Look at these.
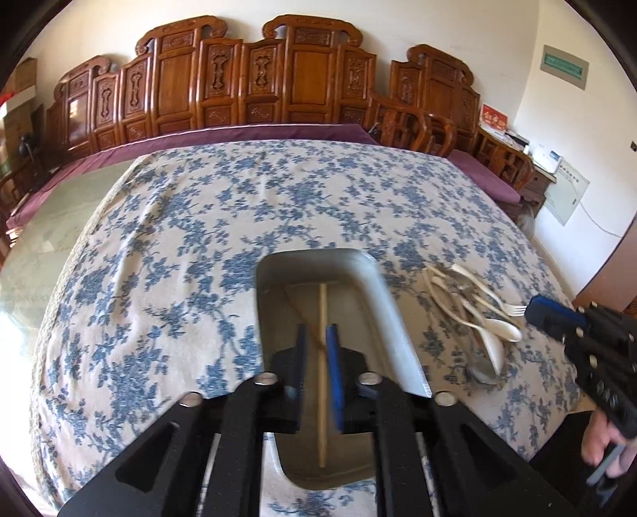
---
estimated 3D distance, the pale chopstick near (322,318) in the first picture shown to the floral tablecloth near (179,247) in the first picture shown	0.219 m
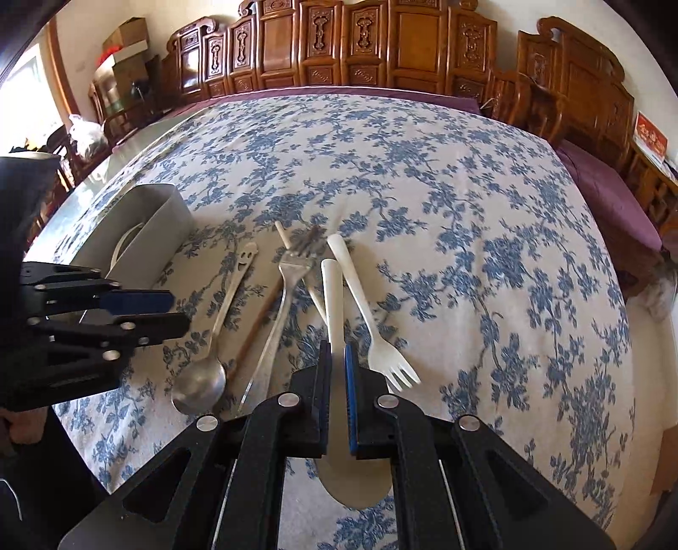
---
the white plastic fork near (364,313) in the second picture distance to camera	0.186 m
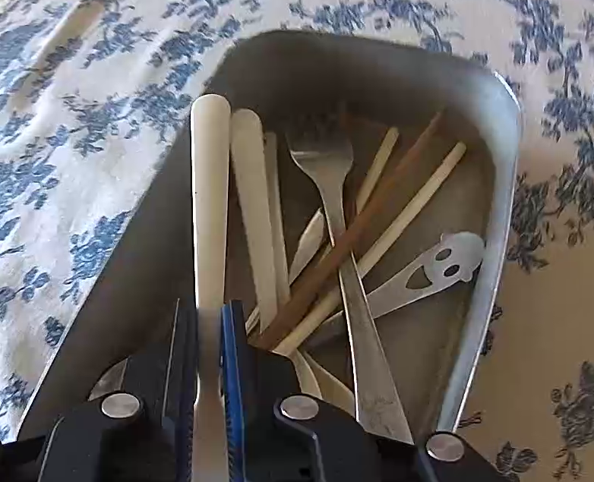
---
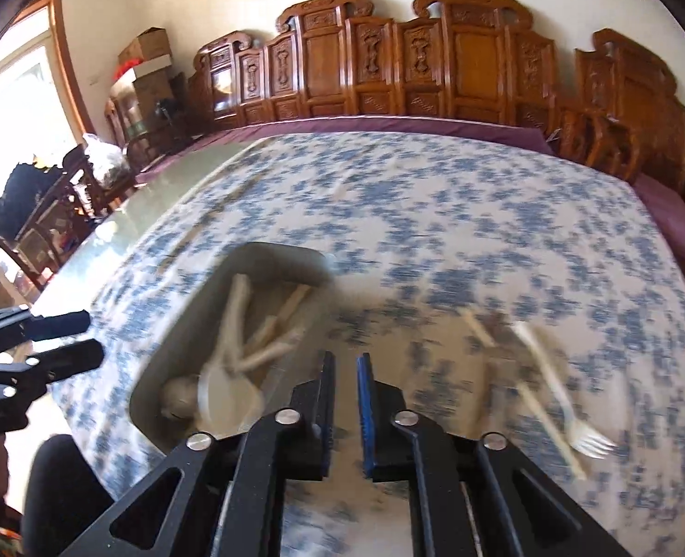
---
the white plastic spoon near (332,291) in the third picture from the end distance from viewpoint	0.163 m
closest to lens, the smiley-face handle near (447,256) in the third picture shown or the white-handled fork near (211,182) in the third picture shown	The white-handled fork
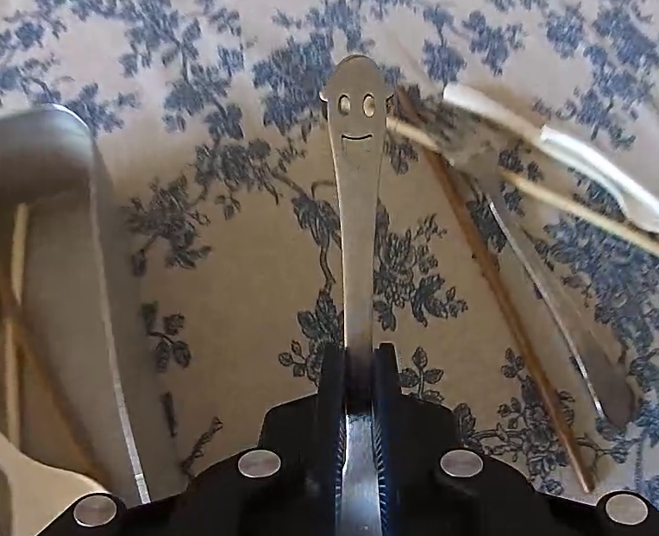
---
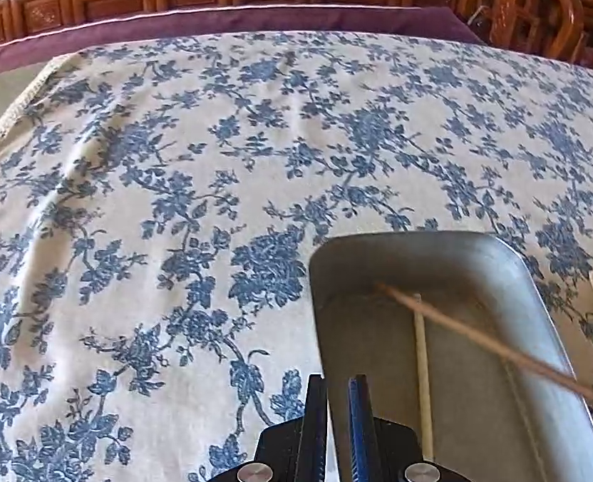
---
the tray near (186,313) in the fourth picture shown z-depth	0.235 m
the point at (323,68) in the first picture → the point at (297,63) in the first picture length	0.136 m
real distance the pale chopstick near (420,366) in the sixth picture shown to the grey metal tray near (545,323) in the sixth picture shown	0.075 m
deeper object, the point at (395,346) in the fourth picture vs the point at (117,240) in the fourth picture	The point at (117,240) in the fourth picture
